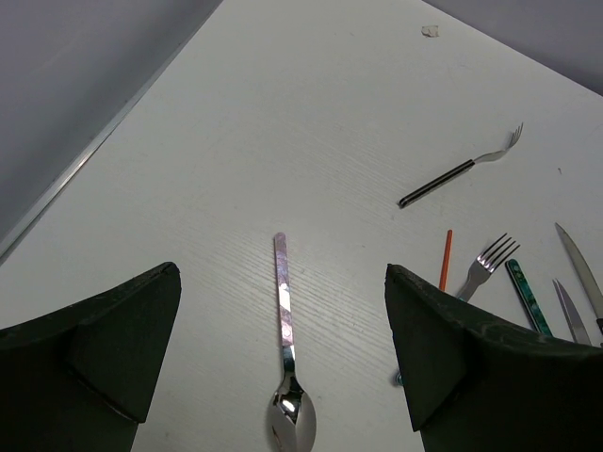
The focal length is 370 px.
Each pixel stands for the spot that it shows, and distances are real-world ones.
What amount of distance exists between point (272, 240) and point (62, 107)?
261 millimetres

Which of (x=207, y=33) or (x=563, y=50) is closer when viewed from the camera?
(x=207, y=33)

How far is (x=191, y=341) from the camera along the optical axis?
1.146 feet

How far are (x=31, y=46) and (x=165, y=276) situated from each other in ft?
1.03

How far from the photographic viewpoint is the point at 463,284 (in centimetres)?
41.2

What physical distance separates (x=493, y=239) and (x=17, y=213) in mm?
523

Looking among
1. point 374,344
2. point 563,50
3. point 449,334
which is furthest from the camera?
point 563,50

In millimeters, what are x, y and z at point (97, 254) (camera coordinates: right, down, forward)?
(-193, 25, 361)

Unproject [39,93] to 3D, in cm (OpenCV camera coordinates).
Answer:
(-24.4, -13.0, 35.0)

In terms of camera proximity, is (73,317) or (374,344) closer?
(73,317)

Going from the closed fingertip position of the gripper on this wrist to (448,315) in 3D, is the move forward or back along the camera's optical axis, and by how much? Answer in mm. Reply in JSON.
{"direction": "back", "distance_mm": 59}

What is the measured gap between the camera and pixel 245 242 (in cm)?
38.8

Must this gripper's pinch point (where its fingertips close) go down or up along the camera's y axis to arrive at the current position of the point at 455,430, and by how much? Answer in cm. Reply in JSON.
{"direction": "down", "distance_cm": 2.9}

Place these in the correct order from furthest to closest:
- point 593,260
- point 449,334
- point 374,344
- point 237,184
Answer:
point 593,260
point 237,184
point 374,344
point 449,334

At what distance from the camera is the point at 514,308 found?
16.27 inches

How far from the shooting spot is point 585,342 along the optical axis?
412 mm

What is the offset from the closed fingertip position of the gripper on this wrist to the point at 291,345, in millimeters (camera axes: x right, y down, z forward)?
(3, 95, 209)

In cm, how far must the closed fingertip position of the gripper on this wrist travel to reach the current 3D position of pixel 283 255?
23.8

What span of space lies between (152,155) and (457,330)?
1.272ft

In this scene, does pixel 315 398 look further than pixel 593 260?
No

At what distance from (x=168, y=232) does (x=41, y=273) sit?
4.77 inches

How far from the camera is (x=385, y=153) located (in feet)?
1.48

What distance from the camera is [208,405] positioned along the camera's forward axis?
33.4 cm

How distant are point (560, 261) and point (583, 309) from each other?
59 millimetres

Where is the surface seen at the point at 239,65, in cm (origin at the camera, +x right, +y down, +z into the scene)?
(-6.8, -20.5, 45.9)

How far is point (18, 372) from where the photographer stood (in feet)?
0.21

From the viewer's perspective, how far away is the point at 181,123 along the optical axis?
1.381 ft
